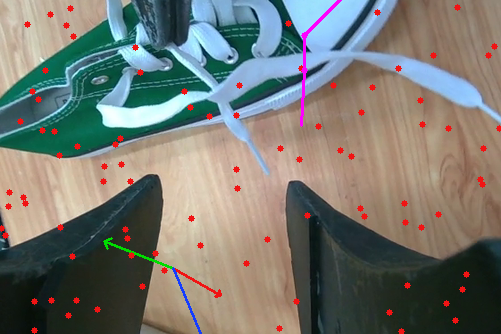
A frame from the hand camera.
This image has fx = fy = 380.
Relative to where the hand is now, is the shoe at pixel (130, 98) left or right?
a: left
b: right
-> a: left
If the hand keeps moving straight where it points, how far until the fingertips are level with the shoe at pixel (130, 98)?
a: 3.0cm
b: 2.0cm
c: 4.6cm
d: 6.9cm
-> d: 6.9cm
